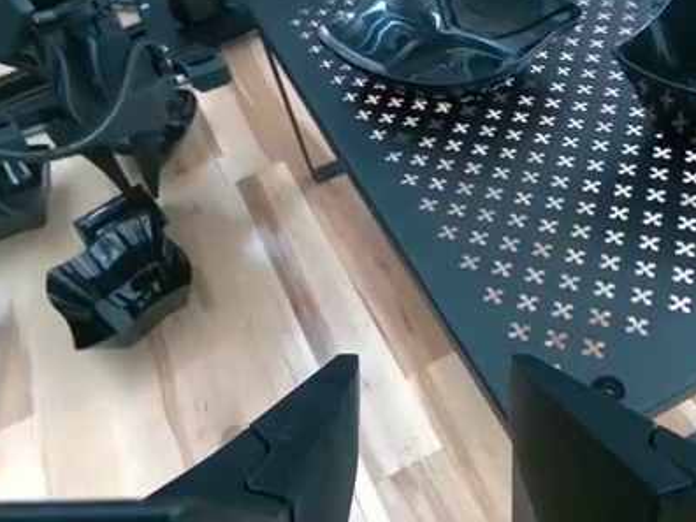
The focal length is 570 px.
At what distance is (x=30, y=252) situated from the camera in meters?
0.483

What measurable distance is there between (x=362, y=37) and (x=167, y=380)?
249 mm

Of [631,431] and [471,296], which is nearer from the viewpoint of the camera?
[631,431]

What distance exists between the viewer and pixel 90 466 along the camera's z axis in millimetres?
351

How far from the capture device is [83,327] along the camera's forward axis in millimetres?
390

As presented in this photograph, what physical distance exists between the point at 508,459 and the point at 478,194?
0.161 meters

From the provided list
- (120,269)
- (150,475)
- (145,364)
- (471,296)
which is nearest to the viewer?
(471,296)

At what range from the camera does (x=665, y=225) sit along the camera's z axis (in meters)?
0.188

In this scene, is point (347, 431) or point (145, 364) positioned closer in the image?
point (347, 431)

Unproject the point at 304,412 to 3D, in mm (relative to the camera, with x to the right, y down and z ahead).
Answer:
(-6, 21, 79)

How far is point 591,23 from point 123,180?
34.5cm

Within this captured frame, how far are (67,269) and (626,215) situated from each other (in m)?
0.366

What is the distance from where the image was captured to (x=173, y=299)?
0.400 m

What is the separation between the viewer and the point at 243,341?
0.384 metres

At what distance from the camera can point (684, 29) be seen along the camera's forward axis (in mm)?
217

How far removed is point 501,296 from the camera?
7.31 inches

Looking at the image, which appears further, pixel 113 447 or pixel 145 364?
pixel 145 364

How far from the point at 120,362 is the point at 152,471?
0.284ft

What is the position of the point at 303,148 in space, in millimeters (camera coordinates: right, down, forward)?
(-37, -95, 488)

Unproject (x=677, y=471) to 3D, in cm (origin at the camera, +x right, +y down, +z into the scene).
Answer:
(3.6, 2.3, 5.9)

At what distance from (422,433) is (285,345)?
0.357ft

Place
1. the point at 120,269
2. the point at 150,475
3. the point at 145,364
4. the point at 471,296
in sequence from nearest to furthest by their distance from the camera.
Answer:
the point at 471,296
the point at 150,475
the point at 145,364
the point at 120,269

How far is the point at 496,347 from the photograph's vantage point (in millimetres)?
175
